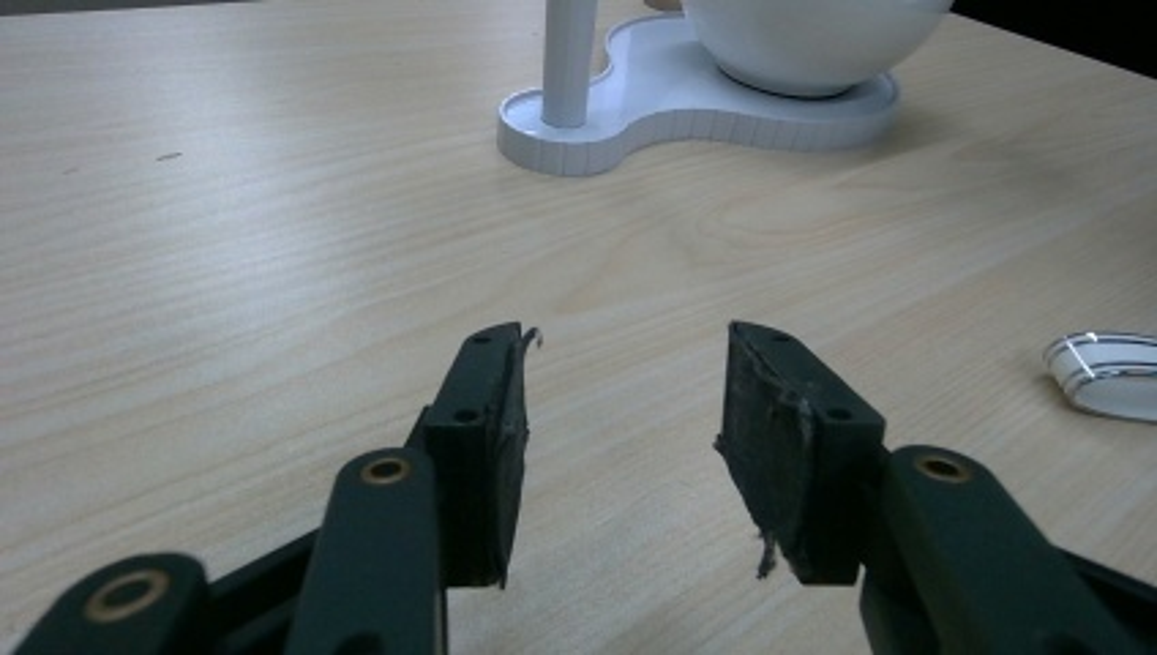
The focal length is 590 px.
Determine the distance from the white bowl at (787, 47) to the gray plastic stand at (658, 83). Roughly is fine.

0.06 meters.

